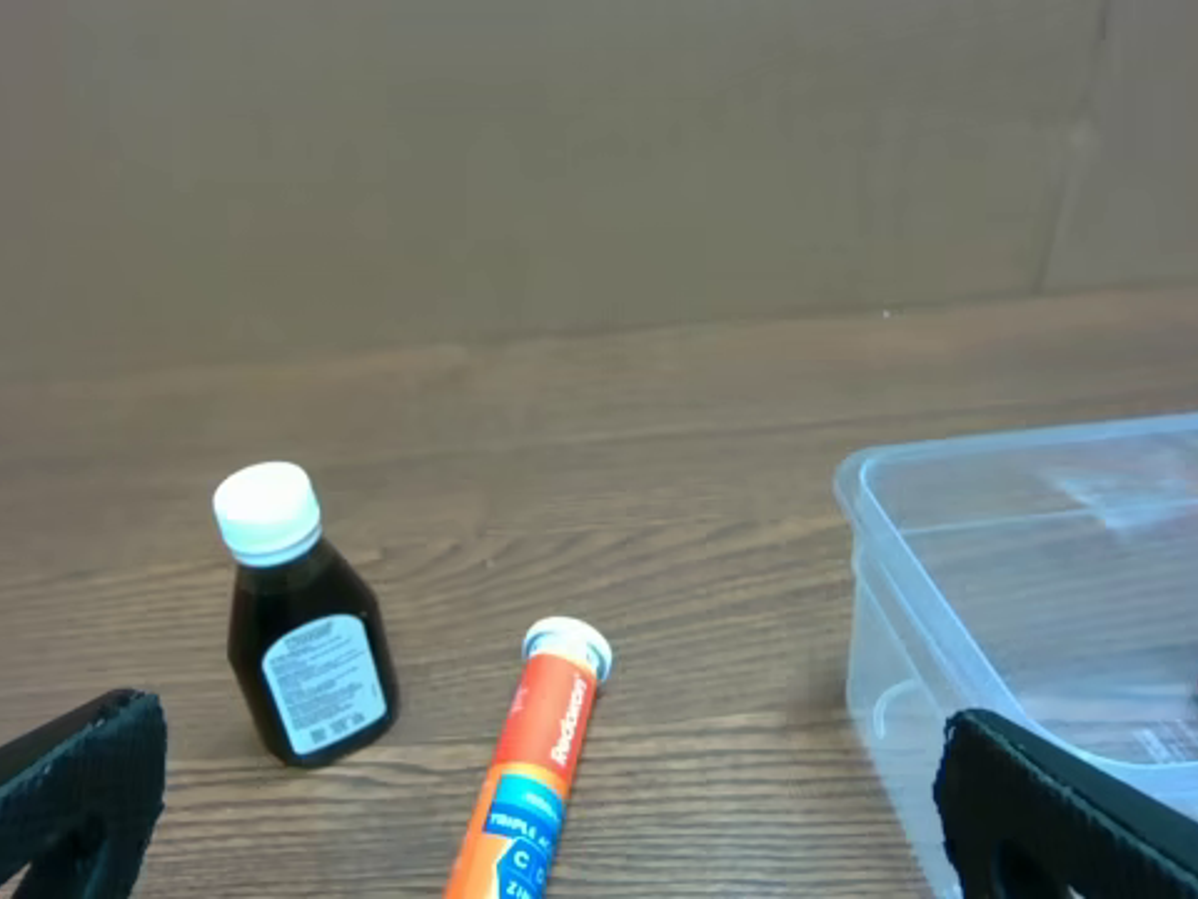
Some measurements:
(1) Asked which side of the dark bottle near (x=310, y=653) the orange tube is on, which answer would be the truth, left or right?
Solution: right
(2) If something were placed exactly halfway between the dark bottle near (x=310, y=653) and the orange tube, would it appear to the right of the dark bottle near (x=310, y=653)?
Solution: yes
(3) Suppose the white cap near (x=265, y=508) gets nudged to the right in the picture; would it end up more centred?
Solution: yes
